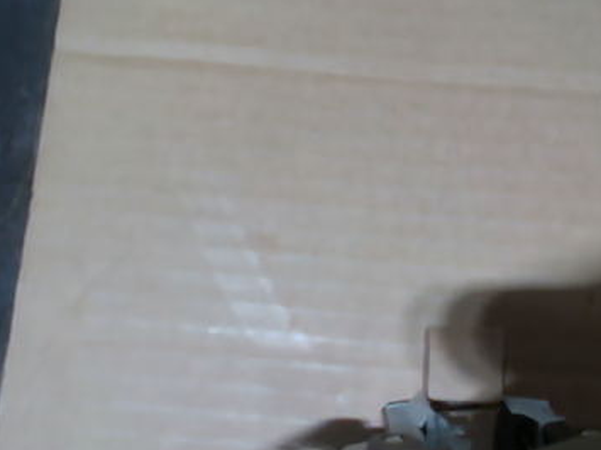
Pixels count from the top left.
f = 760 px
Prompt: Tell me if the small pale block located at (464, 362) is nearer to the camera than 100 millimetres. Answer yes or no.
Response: no

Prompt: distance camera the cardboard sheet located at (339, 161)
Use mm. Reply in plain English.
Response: About 234 millimetres from the camera.

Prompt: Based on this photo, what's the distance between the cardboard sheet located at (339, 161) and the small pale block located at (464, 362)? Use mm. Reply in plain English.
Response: The distance is about 71 millimetres.

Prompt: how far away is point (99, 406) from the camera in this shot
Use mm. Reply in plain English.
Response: Looks like 225 millimetres.

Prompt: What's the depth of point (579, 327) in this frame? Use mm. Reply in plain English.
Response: It's 220 millimetres away.

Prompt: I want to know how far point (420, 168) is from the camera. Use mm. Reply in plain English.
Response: Maybe 232 millimetres.

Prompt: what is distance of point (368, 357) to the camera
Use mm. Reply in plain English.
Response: Its depth is about 222 millimetres.

